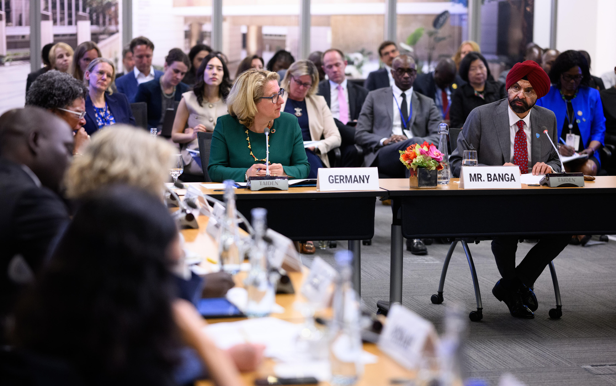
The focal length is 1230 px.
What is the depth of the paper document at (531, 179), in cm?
646.9
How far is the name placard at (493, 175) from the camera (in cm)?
589.1
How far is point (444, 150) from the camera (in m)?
6.508
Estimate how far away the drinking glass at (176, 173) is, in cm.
602.0
